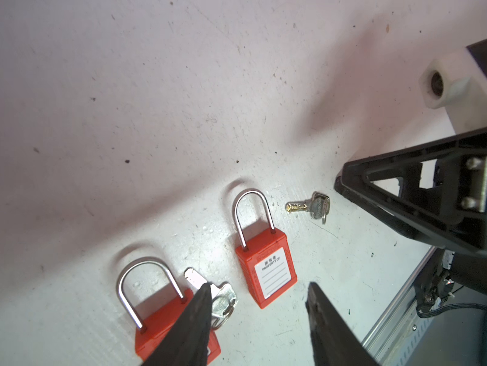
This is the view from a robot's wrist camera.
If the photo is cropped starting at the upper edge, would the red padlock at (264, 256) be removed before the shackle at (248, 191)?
no

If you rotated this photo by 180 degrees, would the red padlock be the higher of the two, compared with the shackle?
yes

